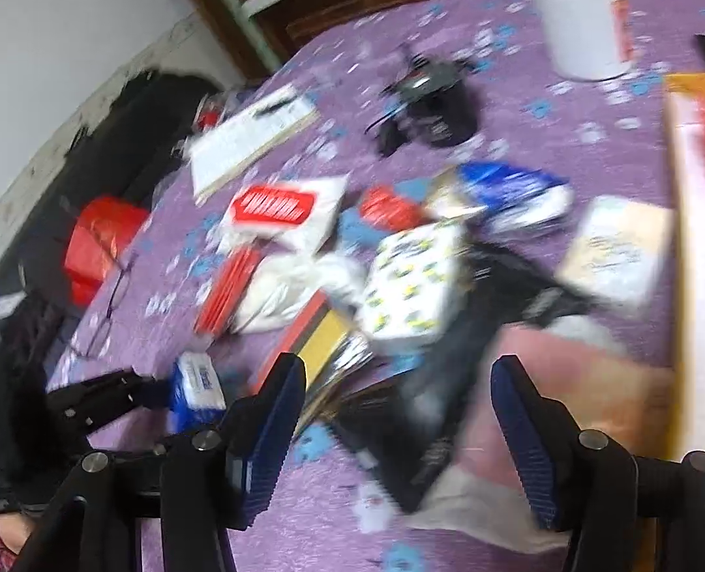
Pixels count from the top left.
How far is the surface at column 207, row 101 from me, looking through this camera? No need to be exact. The depth of the surface at column 207, row 101 is 1.23 m.
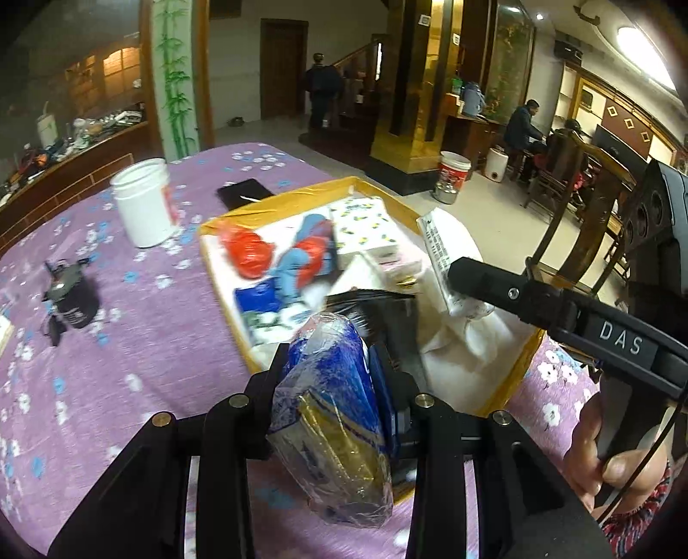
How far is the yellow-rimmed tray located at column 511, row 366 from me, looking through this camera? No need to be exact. The depth of the yellow-rimmed tray located at column 511, row 366 is 0.19 m.
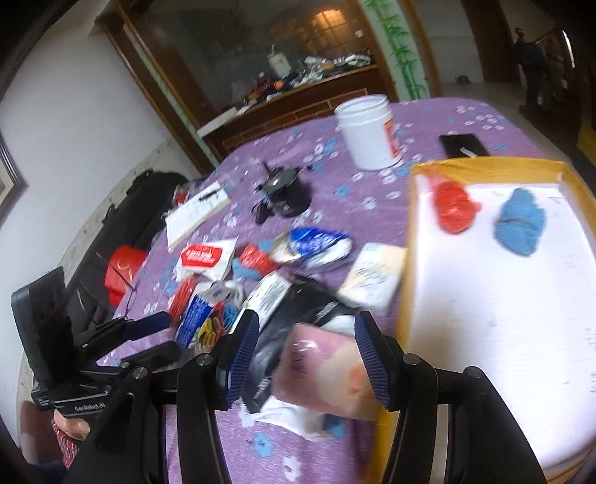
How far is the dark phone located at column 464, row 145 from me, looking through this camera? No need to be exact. The depth of the dark phone located at column 464, row 145 is 0.27 m.
